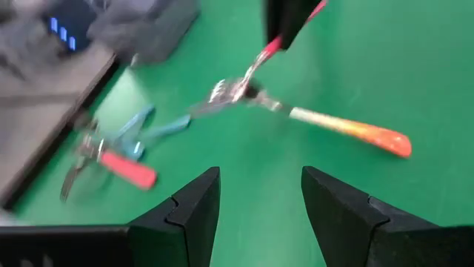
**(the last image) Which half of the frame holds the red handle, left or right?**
Left.

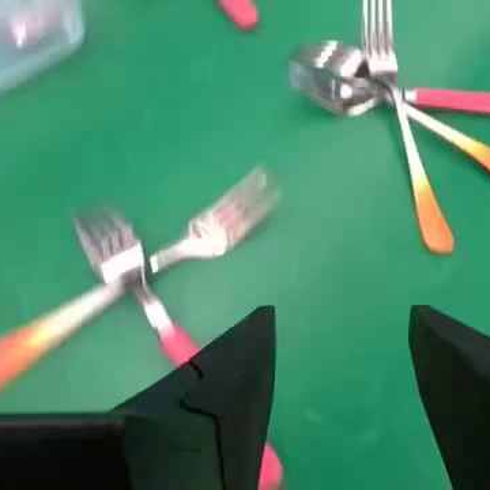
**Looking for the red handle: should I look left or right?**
Right.

